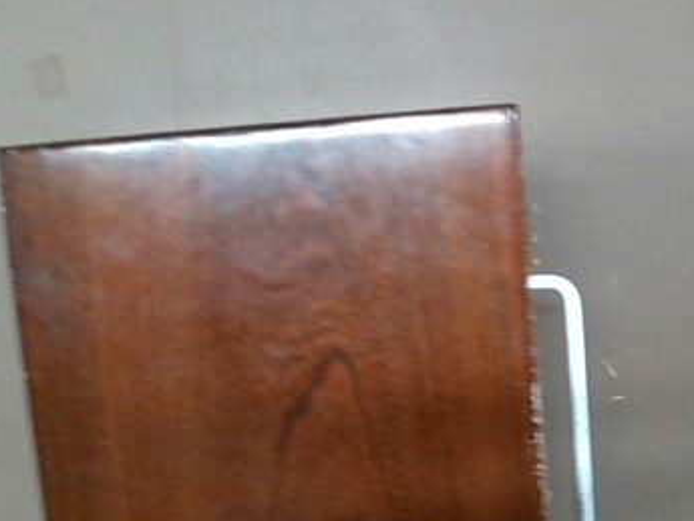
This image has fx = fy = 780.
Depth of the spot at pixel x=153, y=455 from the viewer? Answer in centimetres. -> 40.0 centimeters, roughly.
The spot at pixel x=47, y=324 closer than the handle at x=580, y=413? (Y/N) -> Y
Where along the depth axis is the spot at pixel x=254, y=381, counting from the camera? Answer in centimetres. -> Its depth is about 39.4 centimeters.
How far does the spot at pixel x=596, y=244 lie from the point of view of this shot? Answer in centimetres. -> Approximately 58.2 centimeters.
